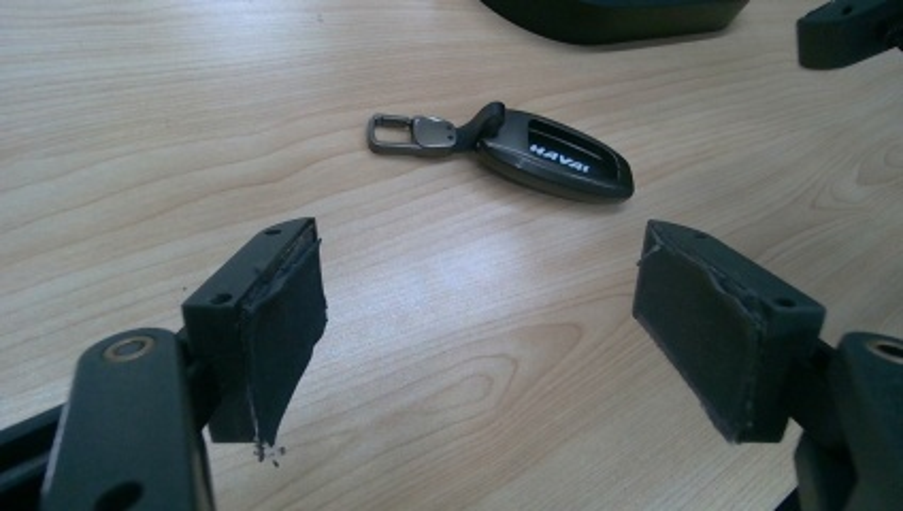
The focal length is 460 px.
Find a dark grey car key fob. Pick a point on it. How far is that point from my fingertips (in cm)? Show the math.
Where the fingertips would meet: pixel (472, 235), depth: about 10.8 cm
Dark grey car key fob: pixel (537, 152), depth: about 22.6 cm
Ahead = object depth - fingertip depth = 22.6 - 10.8 = 11.8 cm
Right of the fingertips: about 3.7 cm
Down from the fingertips: about -4.6 cm
Distance = sqrt(ahead^2 + right^2 + down^2) = sqrt(11.8^2 + 3.7^2 + (-4.6)^2) = 13.2 cm
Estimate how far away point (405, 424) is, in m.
0.162
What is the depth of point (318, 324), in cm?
10.9
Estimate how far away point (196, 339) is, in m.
0.073
